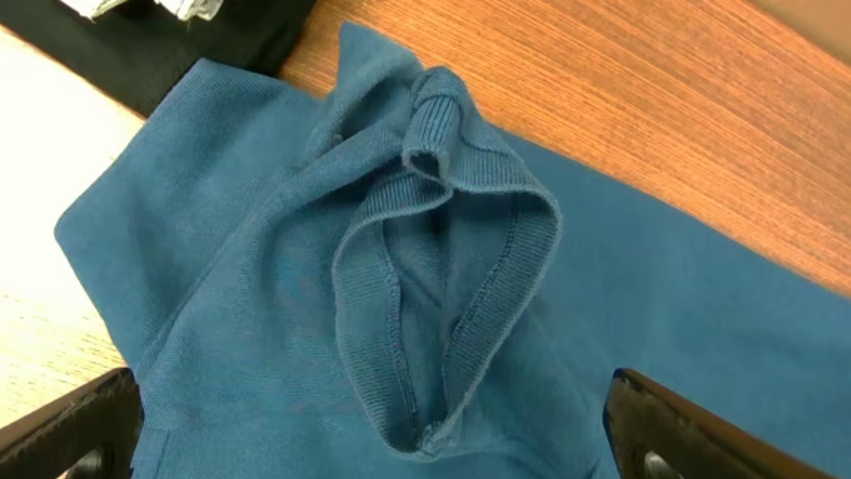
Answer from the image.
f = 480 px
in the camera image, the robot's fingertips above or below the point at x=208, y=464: above
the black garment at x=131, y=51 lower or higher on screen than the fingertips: higher
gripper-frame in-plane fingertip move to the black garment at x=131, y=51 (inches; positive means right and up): [-4, 2]
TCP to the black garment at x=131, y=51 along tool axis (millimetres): 159
